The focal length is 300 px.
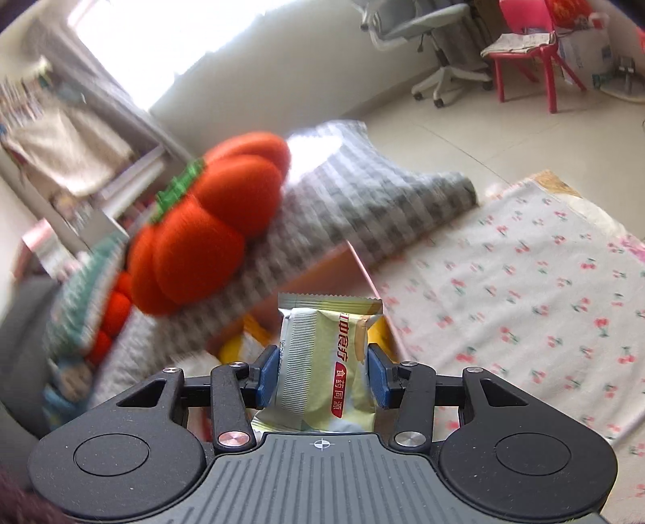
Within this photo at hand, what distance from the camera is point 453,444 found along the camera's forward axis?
0.172ft

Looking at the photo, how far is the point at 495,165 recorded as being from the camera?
854 millimetres

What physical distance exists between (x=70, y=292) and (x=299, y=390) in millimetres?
779

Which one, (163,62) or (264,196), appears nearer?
(264,196)

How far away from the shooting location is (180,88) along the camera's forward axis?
158.0 centimetres

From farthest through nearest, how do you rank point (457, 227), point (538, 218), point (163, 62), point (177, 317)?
point (163, 62)
point (177, 317)
point (457, 227)
point (538, 218)

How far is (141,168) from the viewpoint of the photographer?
142.3 cm

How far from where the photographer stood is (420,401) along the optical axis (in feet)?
0.237

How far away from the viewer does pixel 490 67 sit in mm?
1247

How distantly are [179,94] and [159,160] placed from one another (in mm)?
493

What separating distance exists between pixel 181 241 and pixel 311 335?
0.299 m

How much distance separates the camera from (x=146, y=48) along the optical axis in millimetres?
1331

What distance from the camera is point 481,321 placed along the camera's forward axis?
244mm

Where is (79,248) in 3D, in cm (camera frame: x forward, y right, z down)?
(115.9, -124.2, -15.4)

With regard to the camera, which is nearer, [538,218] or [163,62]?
[538,218]

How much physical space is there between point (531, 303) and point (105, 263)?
889 mm

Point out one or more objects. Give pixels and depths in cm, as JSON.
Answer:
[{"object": "pale green snack packet", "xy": [323, 363], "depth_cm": 12.1}]

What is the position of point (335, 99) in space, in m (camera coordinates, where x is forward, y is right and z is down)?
(1.805, 0.083, -1.230)
